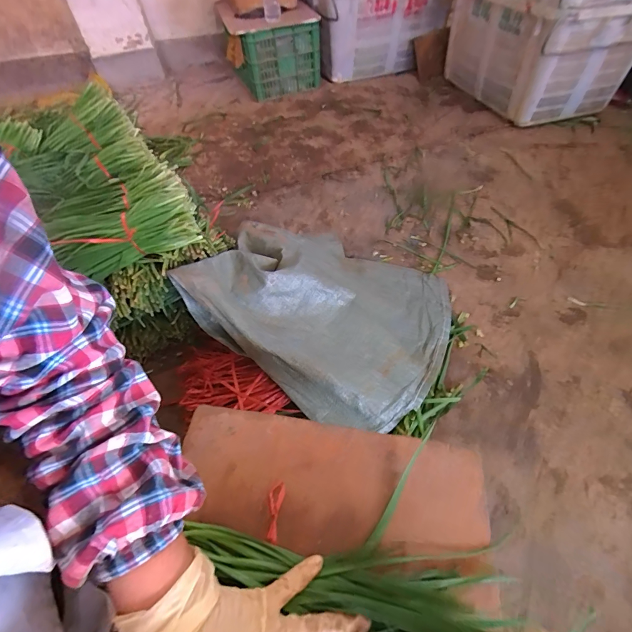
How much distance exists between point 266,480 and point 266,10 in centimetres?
155.7

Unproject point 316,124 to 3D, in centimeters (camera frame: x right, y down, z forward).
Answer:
(0.4, -72.9, 132.8)

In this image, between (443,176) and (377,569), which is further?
(443,176)

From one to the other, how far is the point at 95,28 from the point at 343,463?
6.091ft

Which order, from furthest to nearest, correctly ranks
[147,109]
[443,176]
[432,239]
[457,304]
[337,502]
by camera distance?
1. [147,109]
2. [443,176]
3. [432,239]
4. [457,304]
5. [337,502]

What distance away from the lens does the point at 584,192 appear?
3.241ft

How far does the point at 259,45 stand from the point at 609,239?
130.2 centimetres

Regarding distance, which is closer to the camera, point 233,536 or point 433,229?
point 233,536

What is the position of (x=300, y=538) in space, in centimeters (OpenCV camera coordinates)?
(-1.5, 21.4, 33.6)

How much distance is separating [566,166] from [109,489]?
1339mm

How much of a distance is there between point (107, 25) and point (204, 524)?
1.86m

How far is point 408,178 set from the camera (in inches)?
42.68

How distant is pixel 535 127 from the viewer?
1.24 m

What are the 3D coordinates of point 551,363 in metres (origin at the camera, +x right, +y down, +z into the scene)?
(0.468, 0.095, 0.693)

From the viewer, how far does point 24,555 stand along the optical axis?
19.1 centimetres

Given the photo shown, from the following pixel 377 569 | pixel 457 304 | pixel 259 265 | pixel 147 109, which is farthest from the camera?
pixel 147 109

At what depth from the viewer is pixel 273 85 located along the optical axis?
4.600 feet

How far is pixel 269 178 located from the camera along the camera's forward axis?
114.9 cm

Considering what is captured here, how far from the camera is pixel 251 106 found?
1.45 m

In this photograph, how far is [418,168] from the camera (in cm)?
111.5

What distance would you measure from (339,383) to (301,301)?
17.9 cm

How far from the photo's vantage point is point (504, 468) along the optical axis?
585 mm

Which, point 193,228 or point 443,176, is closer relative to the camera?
point 193,228
